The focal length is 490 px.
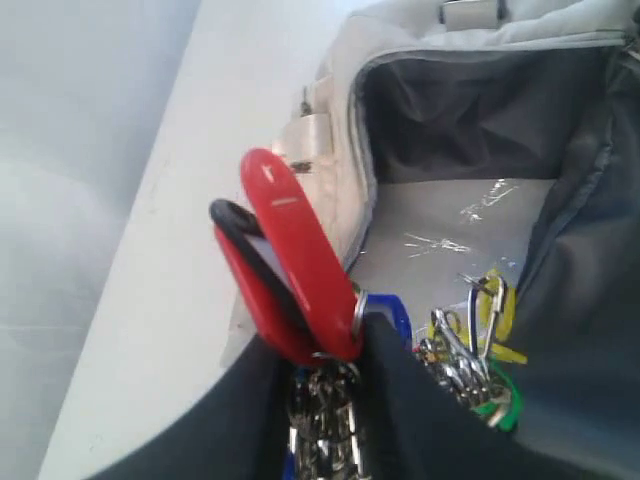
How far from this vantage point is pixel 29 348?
2.205ft

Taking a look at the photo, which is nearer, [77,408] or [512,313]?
[512,313]

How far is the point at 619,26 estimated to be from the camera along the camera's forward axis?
31.5 cm

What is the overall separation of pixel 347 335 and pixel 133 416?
0.614m

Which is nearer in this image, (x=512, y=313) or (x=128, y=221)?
(x=512, y=313)

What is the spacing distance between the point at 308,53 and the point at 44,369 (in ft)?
1.880

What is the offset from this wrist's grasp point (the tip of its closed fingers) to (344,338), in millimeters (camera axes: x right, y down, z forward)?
(3, -8, -21)

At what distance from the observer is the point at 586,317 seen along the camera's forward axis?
1.200 ft

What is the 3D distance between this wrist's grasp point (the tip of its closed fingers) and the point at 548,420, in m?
0.294

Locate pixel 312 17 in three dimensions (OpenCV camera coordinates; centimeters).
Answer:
(-0.9, -27.4, 67.6)

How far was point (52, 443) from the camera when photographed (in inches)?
26.11

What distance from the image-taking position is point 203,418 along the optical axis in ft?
0.233

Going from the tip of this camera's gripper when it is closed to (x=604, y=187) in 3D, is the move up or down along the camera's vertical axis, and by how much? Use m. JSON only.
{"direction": "up", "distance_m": 0.053}

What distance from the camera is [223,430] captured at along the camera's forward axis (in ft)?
0.224

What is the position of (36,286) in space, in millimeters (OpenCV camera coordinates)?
(-375, 91, 660)

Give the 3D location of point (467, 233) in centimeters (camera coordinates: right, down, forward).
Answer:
(13.7, 1.4, 45.5)

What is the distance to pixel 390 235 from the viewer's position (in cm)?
48.5

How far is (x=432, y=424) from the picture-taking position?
6.8cm

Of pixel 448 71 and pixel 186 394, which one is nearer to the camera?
pixel 448 71

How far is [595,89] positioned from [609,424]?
0.232 metres

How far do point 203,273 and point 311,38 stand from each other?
0.345 m

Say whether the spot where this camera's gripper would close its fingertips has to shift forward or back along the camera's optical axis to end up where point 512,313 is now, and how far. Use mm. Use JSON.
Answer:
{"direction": "forward", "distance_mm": 245}

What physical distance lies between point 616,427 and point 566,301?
3.41 inches

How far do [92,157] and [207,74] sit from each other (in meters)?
0.202

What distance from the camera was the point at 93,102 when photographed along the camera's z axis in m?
0.671
